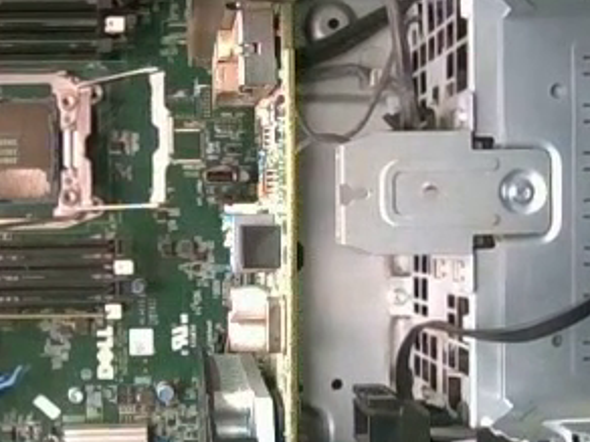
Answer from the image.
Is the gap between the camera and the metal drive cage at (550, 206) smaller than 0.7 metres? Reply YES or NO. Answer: YES
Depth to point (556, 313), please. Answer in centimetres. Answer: Maybe 29.8 centimetres.
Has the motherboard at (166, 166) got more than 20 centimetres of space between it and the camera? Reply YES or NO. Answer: YES
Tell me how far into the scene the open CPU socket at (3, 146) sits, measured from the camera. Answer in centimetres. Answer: The camera is 37.7 centimetres from the open CPU socket at (3, 146).
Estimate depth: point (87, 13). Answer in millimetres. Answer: It's roughly 380 millimetres from the lens.
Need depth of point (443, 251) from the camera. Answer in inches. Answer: 12.8 inches, roughly.
